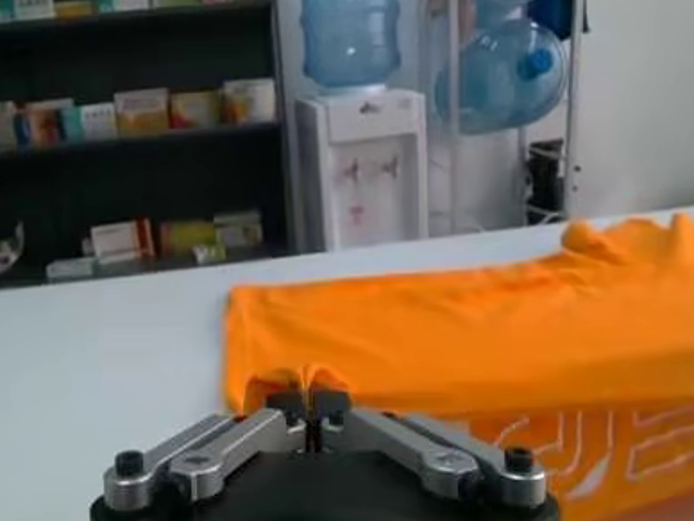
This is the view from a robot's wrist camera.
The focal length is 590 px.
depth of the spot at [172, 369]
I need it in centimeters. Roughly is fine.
42 centimeters
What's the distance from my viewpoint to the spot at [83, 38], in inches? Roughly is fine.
64 inches
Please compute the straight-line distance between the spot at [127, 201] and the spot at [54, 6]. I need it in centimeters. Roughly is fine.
59 centimeters
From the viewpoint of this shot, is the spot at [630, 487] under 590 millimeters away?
yes
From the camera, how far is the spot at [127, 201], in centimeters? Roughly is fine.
180 centimeters
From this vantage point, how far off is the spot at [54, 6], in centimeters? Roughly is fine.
147 centimeters
